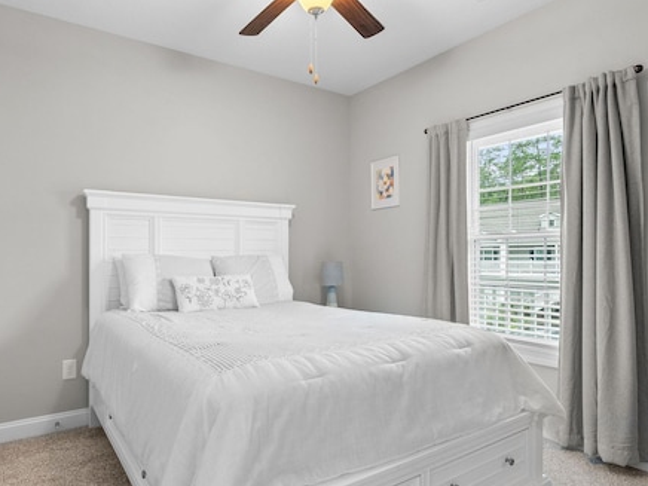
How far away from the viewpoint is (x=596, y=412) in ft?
8.19

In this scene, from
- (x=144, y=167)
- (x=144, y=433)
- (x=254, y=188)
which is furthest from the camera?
(x=254, y=188)

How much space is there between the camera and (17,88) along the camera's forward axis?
2.66 m

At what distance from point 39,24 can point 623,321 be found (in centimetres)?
391

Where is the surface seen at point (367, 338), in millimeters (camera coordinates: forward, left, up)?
(1772, -171, -389)

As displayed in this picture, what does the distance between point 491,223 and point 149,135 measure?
8.48ft

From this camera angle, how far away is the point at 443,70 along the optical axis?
140 inches

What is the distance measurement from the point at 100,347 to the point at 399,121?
295 centimetres

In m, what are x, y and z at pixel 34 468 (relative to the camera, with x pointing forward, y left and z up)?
(2.14, 1.56, -1.22)

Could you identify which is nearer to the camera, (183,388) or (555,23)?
(183,388)

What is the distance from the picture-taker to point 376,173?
4.07 metres

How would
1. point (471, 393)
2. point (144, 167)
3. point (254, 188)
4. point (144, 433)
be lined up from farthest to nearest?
1. point (254, 188)
2. point (144, 167)
3. point (471, 393)
4. point (144, 433)

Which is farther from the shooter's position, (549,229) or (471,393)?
(549,229)

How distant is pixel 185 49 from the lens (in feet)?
10.9

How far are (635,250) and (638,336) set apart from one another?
46 cm

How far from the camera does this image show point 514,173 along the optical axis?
321 cm

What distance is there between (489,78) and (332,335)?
7.77ft

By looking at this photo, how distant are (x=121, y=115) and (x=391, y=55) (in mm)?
2118

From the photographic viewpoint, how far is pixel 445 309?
10.9 ft

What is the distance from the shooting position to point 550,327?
9.71ft

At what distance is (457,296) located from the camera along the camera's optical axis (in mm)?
3296

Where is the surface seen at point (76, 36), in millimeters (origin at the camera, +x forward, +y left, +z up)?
(2903, 1692, 1403)
